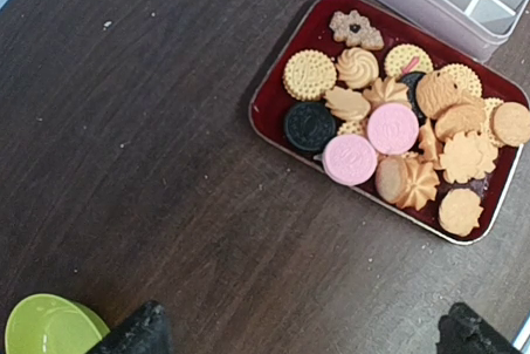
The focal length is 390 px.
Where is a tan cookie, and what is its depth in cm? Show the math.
Position in the image: (309, 75)
Endpoints: (283, 75), (336, 75)
Span in pixels = 336 − 283 = 53 px
Real span ≈ 4.8 cm
Depth = focal length × real span ÷ span in pixels = 390 × 4.8 ÷ 53 = 35.3 cm
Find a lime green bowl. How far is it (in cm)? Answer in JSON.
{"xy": [52, 331], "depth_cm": 28.3}
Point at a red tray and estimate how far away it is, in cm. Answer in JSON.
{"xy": [270, 102], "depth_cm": 35.5}
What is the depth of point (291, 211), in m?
0.335
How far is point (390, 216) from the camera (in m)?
0.333
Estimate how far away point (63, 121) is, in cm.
35.9
